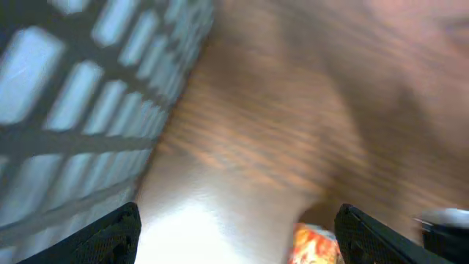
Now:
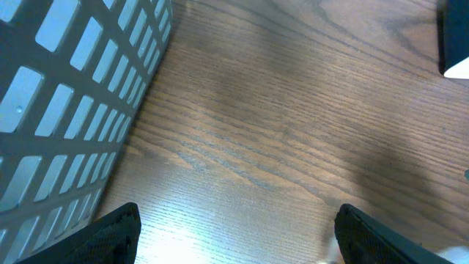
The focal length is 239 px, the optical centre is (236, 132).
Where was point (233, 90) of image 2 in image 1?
[269, 90]
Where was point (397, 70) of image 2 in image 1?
[448, 76]
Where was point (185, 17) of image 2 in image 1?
[223, 13]
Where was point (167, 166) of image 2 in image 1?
[197, 165]
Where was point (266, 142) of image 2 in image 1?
[300, 146]
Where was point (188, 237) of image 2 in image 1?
[216, 237]
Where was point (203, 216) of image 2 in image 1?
[232, 218]
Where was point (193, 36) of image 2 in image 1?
[230, 33]
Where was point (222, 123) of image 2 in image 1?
[256, 124]
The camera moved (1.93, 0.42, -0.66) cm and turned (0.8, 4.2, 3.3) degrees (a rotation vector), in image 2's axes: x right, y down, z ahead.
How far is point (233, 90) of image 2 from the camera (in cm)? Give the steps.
Same point in image 1: (269, 90)
Lens distortion: small
With the camera's turn undone = (269, 90) rotated by (-0.8, -4.2, -3.3) degrees = (249, 92)
Disparity in x = 249 - 233 = 16 px
Pixels from centre = 249 - 236 = 13 px
Depth = (focal length * move right - pixels from centre * move ahead) / disparity = (239 * 1.93 - 13 * (-0.66)) / 16 = (461.27 - (-8.58)) / 16 = 469.85 / 16 = 29.4 cm
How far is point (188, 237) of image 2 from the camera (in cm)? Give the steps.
Same point in image 1: (216, 237)
Lens distortion: small
With the camera's turn undone = (216, 237) rotated by (-0.8, -4.2, -3.3) degrees = (204, 243)
Disparity in x = 204 - 188 = 16 px
Pixels from centre = 204 - 236 = -32 px
Depth = (focal length * move right - pixels from centre * move ahead) / disparity = (239 * 1.93 - (-32) * (-0.66)) / 16 = (461.27 - 21.12) / 16 = 440.15 / 16 = 27.5 cm
